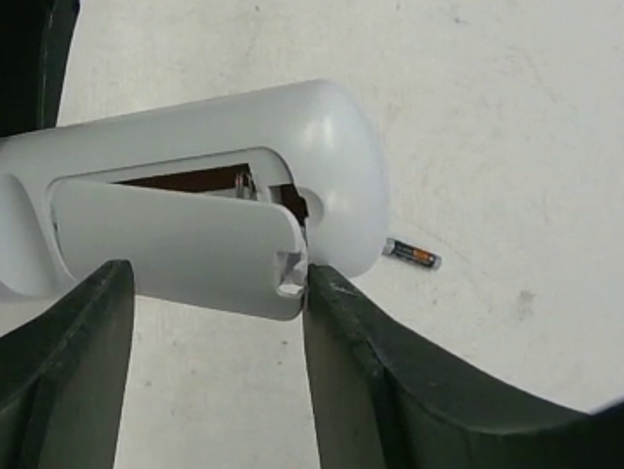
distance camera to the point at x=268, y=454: 15 inches
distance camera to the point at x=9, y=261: 6 inches
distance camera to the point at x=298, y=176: 5 inches
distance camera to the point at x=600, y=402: 18 inches
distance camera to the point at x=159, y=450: 14 inches
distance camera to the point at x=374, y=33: 18 inches
